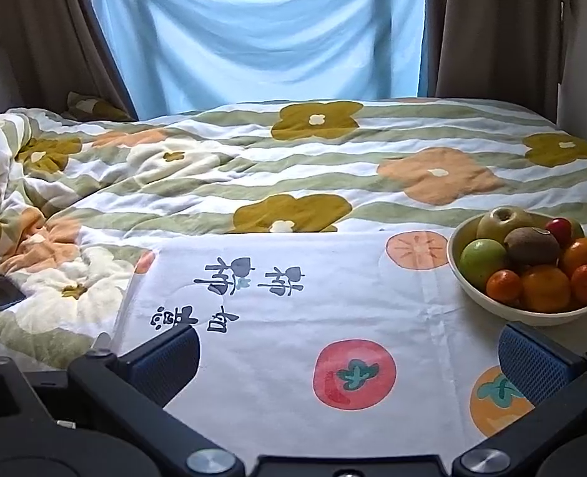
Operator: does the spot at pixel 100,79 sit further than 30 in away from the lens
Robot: yes
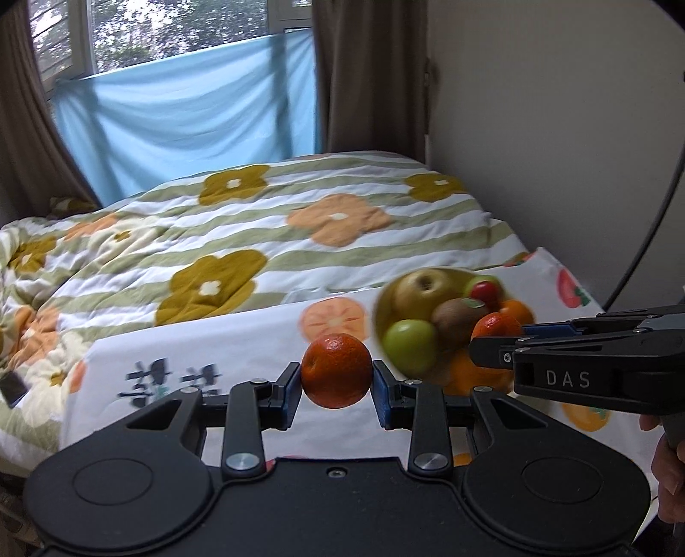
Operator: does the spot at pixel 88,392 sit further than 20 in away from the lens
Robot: no
